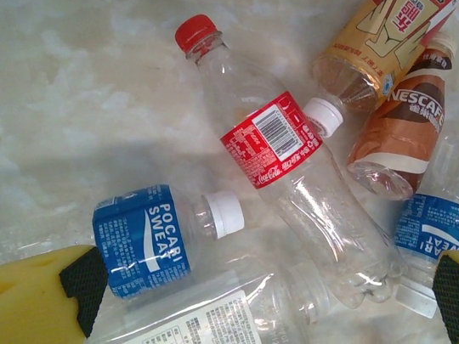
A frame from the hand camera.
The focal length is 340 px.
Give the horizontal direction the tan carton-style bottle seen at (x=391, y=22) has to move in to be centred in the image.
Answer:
Left
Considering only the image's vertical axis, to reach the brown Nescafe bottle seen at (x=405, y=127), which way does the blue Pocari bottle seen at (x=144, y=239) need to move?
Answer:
Up
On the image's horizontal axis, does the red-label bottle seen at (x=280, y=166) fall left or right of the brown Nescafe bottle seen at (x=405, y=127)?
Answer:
Left
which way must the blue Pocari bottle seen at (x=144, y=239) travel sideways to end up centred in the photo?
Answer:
Right
